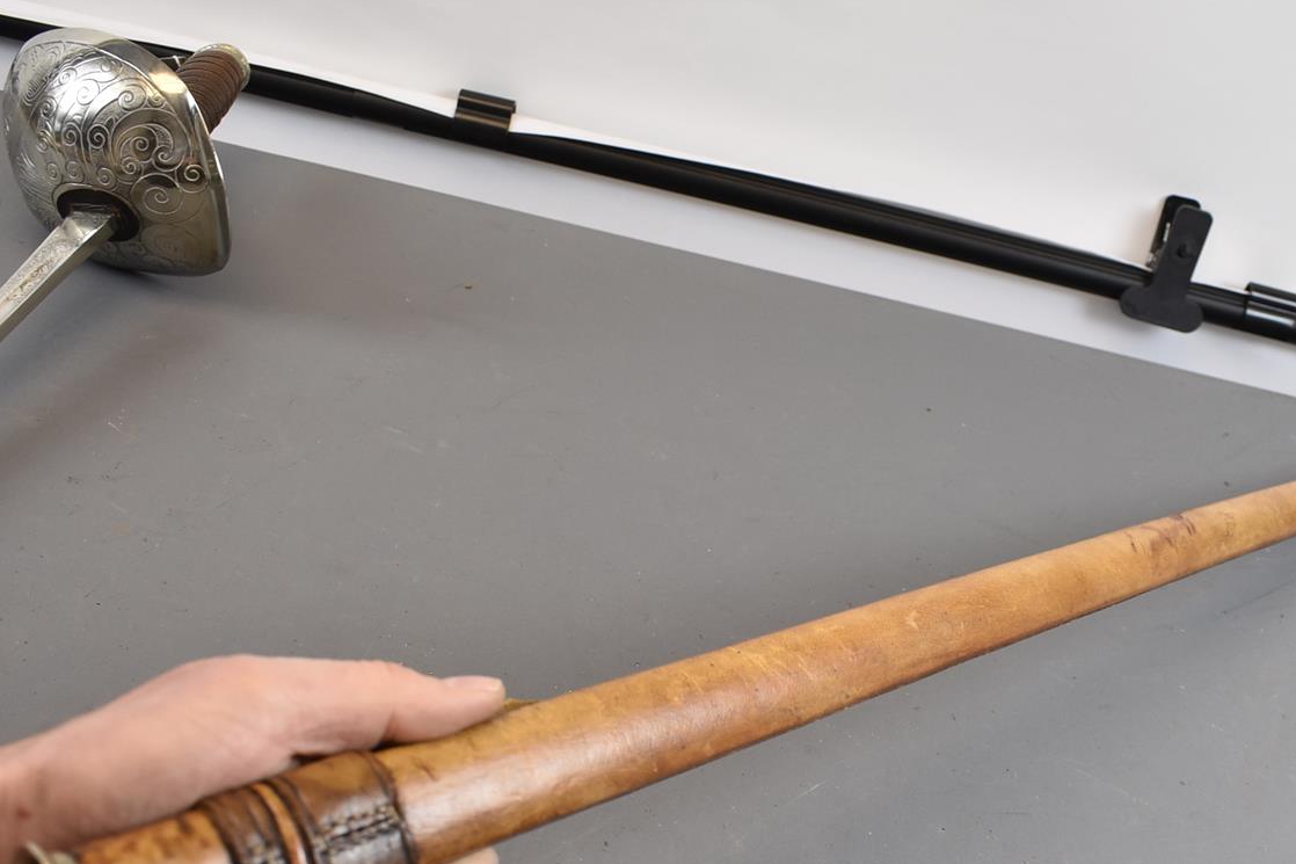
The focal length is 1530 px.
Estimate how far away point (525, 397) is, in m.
0.693
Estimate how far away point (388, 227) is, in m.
0.773
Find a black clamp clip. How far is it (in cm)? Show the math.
Location: (1170, 268)
Edges: (1156, 324), (1189, 198)
Size in the image = √((1189 - 1156)² + (324 - 198)²) = 130 px
Actual size ≈ 8.0 cm
Distance from the camera = focal length × actual size / size in the image = 1530 × 8.0 / 130 = 94.2 cm
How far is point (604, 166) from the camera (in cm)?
90.5
